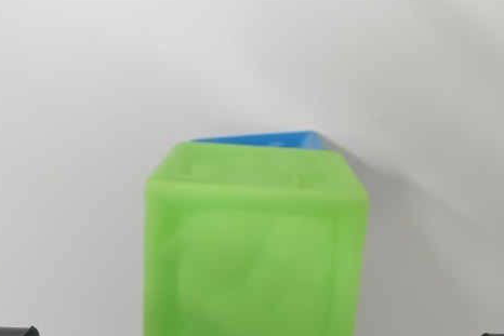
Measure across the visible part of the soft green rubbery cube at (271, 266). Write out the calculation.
Physical size ≈ 5.4 cm
Edges: (146, 260), (360, 271)
Size in the image = sqrt((360 - 146)^2 + (271 - 260)^2) = 214 px
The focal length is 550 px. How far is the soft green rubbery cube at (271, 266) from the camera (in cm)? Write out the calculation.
Distance = focal length * physical size / size in the image = 550 * 5.4 / 214 = 13.9 cm
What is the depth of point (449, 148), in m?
0.223
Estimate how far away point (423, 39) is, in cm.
21.0
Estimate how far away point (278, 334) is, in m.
0.141
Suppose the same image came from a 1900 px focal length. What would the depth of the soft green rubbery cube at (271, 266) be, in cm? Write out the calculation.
Distance = focal length * physical size / size in the image = 1900 * 5.4 / 214 = 47.9 cm
